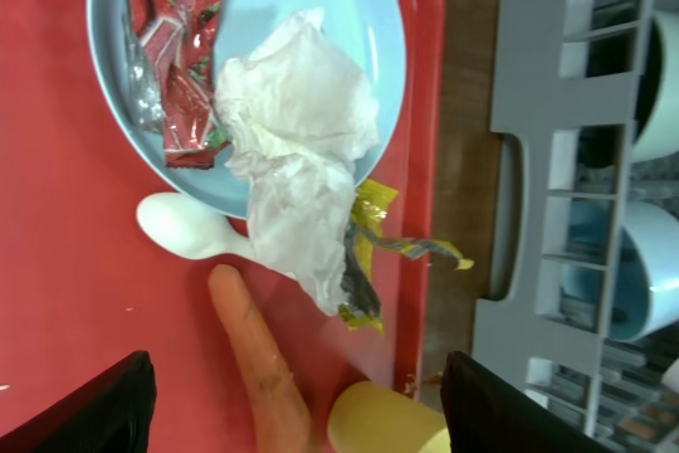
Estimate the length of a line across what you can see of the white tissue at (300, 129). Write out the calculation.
Real size ≈ 12.7 cm
Edge pixels: (271, 35), (344, 267)
Size in pixels = √((344 - 271)² + (267 - 35)²) = 243 px
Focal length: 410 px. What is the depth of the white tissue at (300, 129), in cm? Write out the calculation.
Distance = focal length × real size / size in pixels = 410 × 12.7 / 243 = 21.4 cm
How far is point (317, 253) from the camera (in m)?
0.219
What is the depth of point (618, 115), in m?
0.280
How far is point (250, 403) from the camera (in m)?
0.246
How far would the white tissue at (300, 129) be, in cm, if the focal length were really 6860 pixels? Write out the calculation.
Distance = focal length × real size / size in pixels = 6860 × 12.7 / 243 = 358.5 cm
